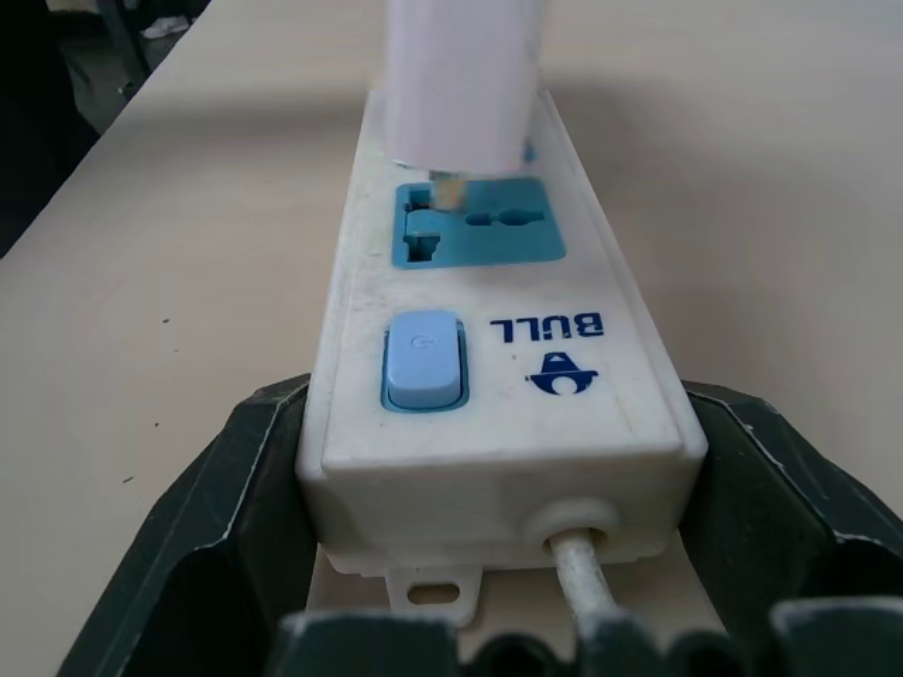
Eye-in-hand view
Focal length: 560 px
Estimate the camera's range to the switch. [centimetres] 8.4
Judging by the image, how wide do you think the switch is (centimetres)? 1.1
